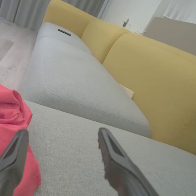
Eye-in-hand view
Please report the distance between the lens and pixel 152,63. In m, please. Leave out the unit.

1.115

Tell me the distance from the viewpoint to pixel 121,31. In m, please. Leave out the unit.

1.772

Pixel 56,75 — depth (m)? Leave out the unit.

0.754

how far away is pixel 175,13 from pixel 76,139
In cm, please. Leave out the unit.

194.7

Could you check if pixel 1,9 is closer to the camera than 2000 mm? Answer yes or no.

No

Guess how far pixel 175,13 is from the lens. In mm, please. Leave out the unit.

1926

